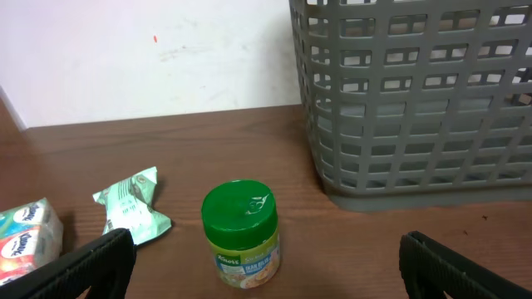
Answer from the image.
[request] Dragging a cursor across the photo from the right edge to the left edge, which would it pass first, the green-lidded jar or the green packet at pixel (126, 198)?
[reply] The green-lidded jar.
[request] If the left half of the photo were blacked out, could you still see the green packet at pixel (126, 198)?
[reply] No.
